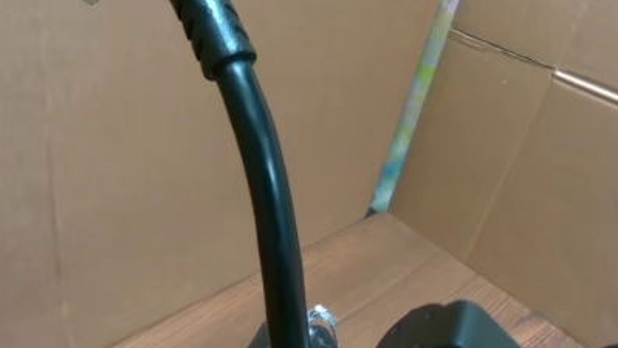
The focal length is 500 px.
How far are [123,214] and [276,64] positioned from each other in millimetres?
291

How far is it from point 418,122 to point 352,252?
1.021 feet

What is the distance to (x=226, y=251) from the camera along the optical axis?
2.785 feet

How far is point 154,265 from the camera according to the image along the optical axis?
0.741m

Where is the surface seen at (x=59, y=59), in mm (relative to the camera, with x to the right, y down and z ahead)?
(-246, -113, 489)

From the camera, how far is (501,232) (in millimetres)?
1017

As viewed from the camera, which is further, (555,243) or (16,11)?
(555,243)

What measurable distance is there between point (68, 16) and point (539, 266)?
0.907 metres

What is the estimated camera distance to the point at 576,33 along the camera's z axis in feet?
2.673

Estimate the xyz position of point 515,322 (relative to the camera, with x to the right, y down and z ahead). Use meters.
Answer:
(0.397, 0.287, 0.976)

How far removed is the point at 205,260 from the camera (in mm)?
819

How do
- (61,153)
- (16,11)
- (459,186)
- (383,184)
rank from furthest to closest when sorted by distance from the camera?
(383,184)
(459,186)
(61,153)
(16,11)

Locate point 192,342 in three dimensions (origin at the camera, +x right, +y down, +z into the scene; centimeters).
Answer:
(-18.4, 26.7, 79.3)

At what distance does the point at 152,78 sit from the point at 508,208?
28.68 inches

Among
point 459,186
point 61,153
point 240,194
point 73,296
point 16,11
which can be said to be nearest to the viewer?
point 16,11

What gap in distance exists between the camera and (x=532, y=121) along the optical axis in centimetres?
90.7

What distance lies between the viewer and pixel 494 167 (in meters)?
0.985

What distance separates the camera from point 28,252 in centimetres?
57.8

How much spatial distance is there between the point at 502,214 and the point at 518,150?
0.138 metres

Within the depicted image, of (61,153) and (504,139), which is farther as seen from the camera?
(504,139)

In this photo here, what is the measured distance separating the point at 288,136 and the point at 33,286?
0.417 m

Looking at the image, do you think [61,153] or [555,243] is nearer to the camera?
[61,153]

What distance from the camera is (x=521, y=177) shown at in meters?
0.955
